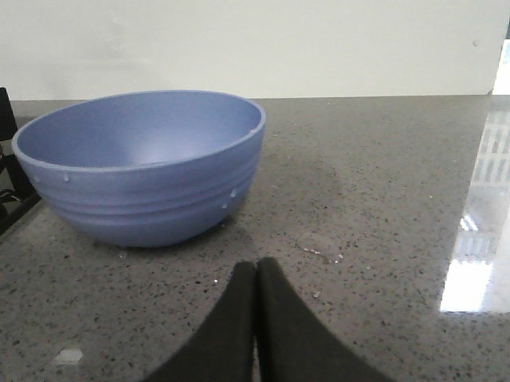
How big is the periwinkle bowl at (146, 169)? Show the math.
Real size ≈ 12.0 cm
Opposite edges: (24, 168), (256, 168)
Size in the image = 256 - 24 = 232 px
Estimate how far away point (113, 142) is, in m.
0.30
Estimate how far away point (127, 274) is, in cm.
22.6
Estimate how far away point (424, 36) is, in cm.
50.8
